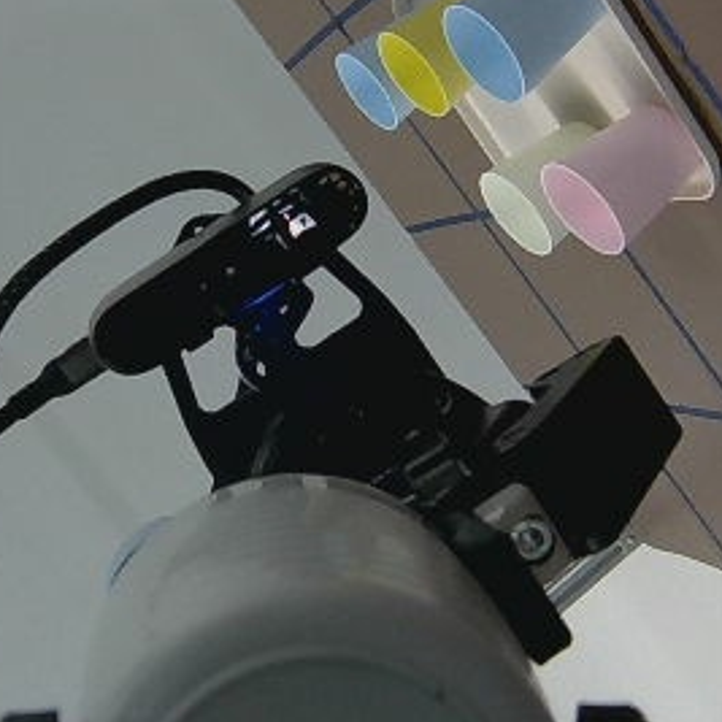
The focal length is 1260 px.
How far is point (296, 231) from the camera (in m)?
0.346
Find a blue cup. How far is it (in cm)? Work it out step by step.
Position in the image: (361, 66)
Opposite edges: (349, 46), (395, 126)
Size in the image = √((395 - 349)² + (126 - 46)²) = 92 px
Physical size ≈ 7.6 cm
Depth = focal length · physical size / size in the image = 1260 · 7.6 / 92 = 104.1 cm
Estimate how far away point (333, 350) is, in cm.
33.1
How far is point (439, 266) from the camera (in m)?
1.484
